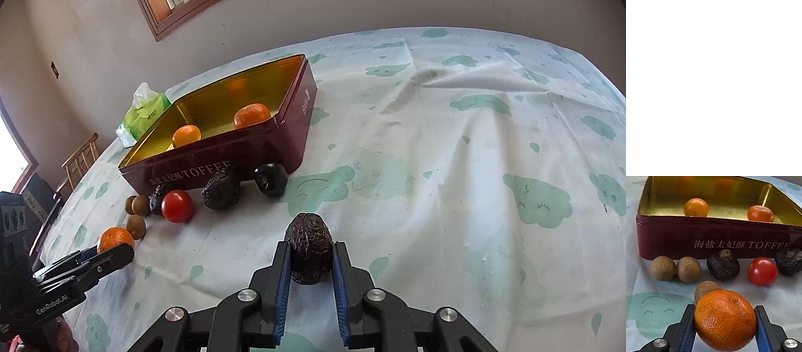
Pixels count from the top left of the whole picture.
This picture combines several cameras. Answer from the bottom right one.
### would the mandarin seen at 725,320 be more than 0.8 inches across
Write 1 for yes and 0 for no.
1

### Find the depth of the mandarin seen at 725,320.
The mandarin seen at 725,320 is at a depth of 3.8 inches.

